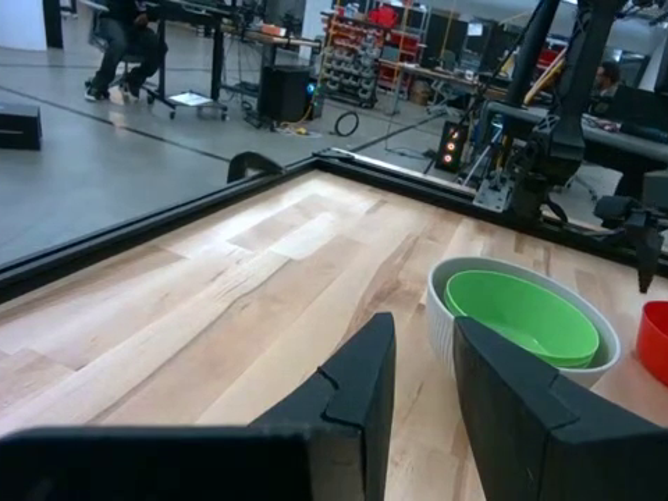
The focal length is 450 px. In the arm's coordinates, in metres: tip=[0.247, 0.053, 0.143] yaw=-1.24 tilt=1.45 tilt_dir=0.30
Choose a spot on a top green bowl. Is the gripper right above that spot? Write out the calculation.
Top green bowl: pixel (533, 317)
Going straight down, the gripper lands: below the image
Gap right in the image ~ 0.157 m
Gap up in the image ~ 0.247 m
Image right, in the arm's axes = (cos(yaw), sin(yaw)) = (cos(-1.24), sin(-1.24)) = (0.325, -0.946)
Image up, in the arm's axes = (-sin(yaw), cos(yaw)) = (0.946, 0.325)
Move = gap right * image right + gap up * image up = 0.157 * (0.325, -0.946) + 0.247 * (0.946, 0.325) = (0.285, -0.068) m
Target = tip + move = (0.247, 0.053) + (0.285, -0.068) = (0.532, -0.015) m
Length of the move = sqrt(0.285**2 + (-0.068)**2) = 0.293 m
Lined up (within 0.02 m)? 0.293 >= 0.02, so no
